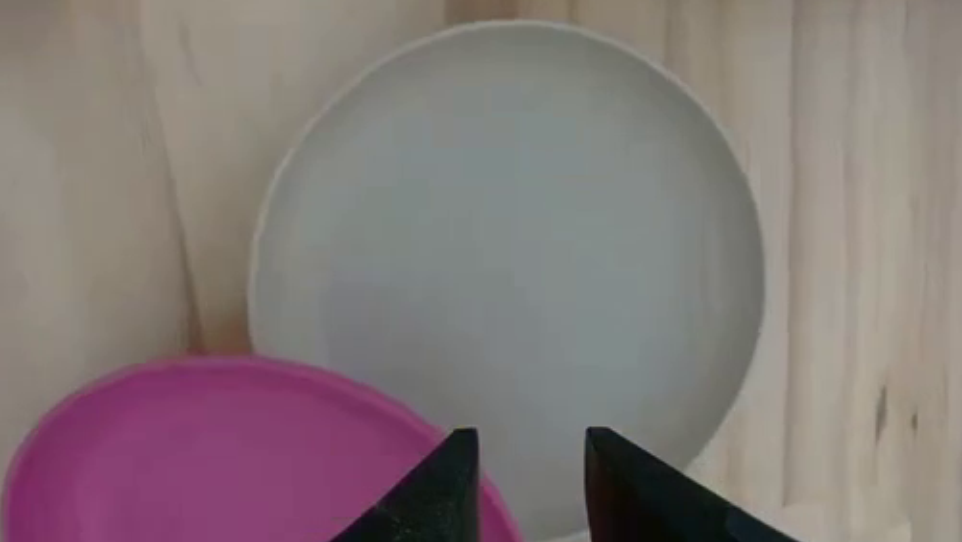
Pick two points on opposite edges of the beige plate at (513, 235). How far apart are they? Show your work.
True size ≈ 21.5 cm
Edge pixels: (322, 114), (734, 400)
Size in pixels = √((734 − 322)² + (400 − 114)²) = 502 px
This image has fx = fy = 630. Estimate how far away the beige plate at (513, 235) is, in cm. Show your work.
Distance = focal length × true size ÷ size in pixels = 630 × 21.5 ÷ 502 = 27.0 cm
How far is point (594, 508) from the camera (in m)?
0.098
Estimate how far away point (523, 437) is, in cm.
27.6
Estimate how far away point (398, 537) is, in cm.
6.7
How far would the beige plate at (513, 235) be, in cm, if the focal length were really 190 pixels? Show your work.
Distance = focal length × true size ÷ size in pixels = 190 × 21.5 ÷ 502 = 8.1 cm
